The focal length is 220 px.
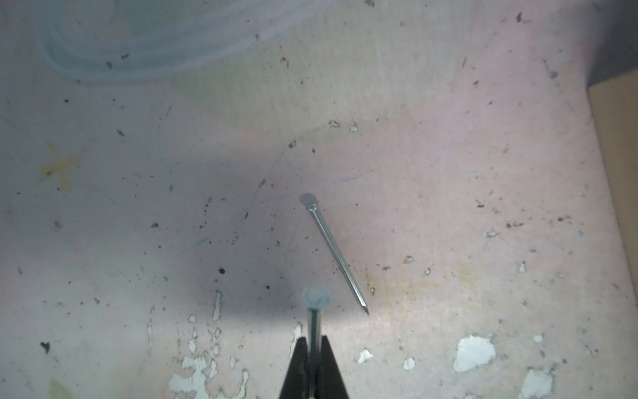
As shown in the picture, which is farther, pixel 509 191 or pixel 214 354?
pixel 214 354

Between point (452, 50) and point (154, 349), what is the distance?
204mm

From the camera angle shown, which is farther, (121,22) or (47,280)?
(47,280)

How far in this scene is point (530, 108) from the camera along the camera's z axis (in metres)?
0.096

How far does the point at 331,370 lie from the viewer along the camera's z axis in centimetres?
7.3

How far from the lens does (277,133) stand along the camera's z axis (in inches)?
4.13

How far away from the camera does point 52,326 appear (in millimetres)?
129

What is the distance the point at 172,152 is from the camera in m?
0.110

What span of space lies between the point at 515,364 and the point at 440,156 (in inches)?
4.13

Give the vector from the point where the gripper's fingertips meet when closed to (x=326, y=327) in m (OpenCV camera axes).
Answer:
(0.007, 0.005, 0.020)

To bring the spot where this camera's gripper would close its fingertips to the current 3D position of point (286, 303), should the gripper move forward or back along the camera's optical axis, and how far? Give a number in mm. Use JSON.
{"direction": "forward", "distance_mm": 20}

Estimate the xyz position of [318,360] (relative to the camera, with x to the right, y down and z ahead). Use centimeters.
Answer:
(0.2, 4.8, 7.9)

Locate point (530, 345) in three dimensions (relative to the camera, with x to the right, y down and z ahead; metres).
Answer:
(0.108, 0.061, 0.110)

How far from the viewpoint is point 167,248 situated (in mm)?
117

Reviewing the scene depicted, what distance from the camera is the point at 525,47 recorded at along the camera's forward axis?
0.305 feet

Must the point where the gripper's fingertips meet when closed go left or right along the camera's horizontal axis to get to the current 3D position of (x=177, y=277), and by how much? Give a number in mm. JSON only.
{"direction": "left", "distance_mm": 71}

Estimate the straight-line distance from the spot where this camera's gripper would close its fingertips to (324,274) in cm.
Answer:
2.8

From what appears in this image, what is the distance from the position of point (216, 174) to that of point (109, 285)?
0.085 metres

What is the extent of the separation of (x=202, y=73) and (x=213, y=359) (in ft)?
0.451

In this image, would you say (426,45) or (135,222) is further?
(135,222)

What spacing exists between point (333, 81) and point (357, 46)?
0.054 ft

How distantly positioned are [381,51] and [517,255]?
107 millimetres

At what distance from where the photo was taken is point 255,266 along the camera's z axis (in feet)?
0.376

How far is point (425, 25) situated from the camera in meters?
0.094

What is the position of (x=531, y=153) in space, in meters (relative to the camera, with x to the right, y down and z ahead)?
(0.097, -0.025, 0.098)
